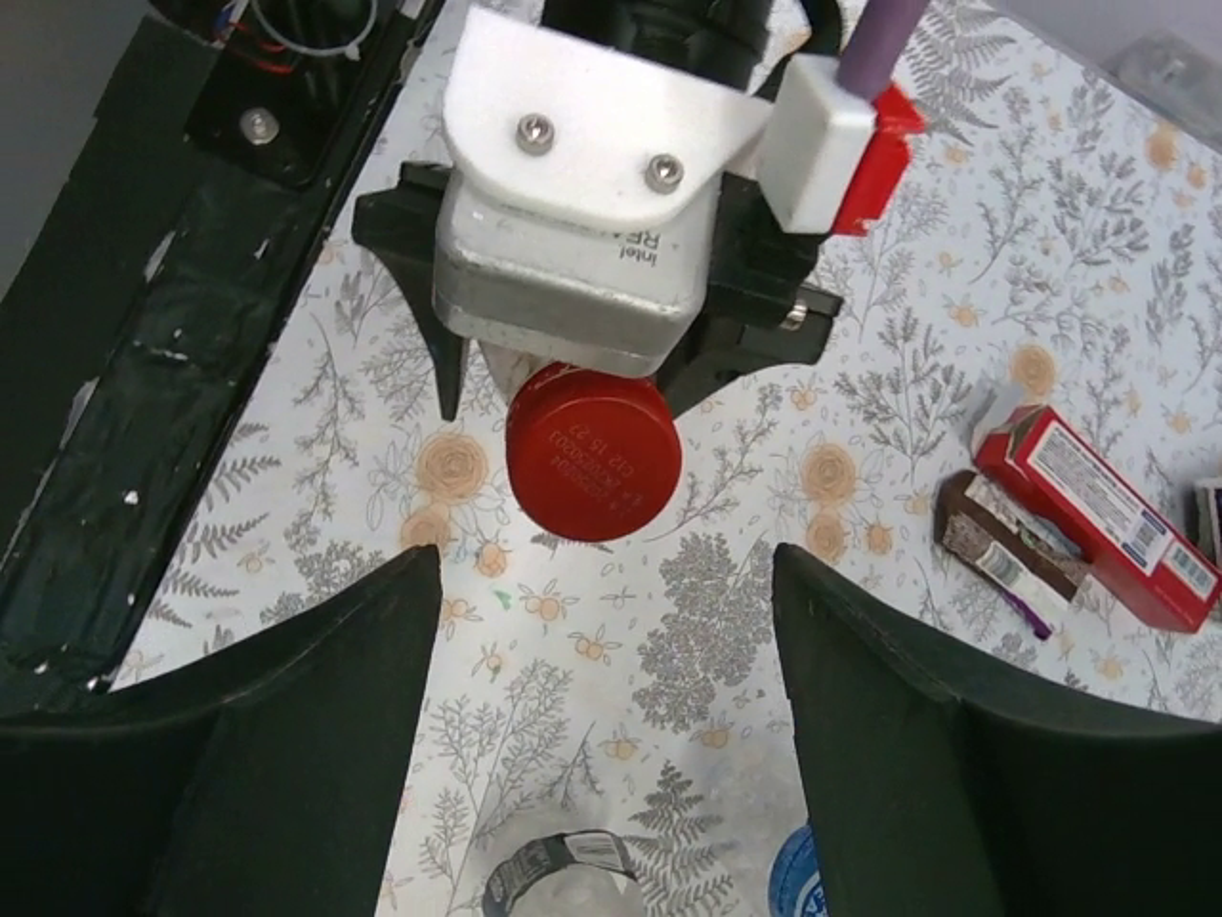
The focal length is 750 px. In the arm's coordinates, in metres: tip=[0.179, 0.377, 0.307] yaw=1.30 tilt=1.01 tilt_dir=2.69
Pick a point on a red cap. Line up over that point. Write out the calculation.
Red cap: at (592, 440)
Spot straight below the gripper: (476, 555)
Gap right in the picture ~ 0.000 m
Gap up in the picture ~ 0.026 m
Picture right, in the arm's axes = (cos(yaw), sin(yaw)) = (cos(1.30), sin(1.30)) = (0.267, 0.964)
Picture up, in the arm's axes = (-sin(yaw), cos(yaw)) = (-0.964, 0.267)
Move = gap right * picture right + gap up * picture up = 0.000 * (0.267, 0.964) + 0.026 * (-0.964, 0.267) = (-0.025, 0.007) m
Target = tip + move = (0.179, 0.377) + (-0.025, 0.007) = (0.154, 0.384) m
Distance to move = sqrt((-0.025)**2 + 0.007**2) = 0.026 m
Lined up already (within 0.02 m)? 0.026 >= 0.02, so no
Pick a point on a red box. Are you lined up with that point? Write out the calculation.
Red box: at (1033, 453)
Spot straight below the gripper: (476, 555)
Gap right in the picture ~ 0.349 m
Gap up in the picture ~ 0.064 m
Picture right, in the arm's axes = (cos(yaw), sin(yaw)) = (cos(1.30), sin(1.30)) = (0.267, 0.964)
Picture up, in the arm's axes = (-sin(yaw), cos(yaw)) = (-0.964, 0.267)
Move = gap right * picture right + gap up * picture up = 0.349 * (0.267, 0.964) + 0.064 * (-0.964, 0.267) = (0.031, 0.354) m
Target = tip + move = (0.179, 0.377) + (0.031, 0.354) = (0.210, 0.731) m
Distance to move = sqrt(0.031**2 + 0.354**2) = 0.355 m
Lined up (within 0.02 m)? 0.355 >= 0.02, so no
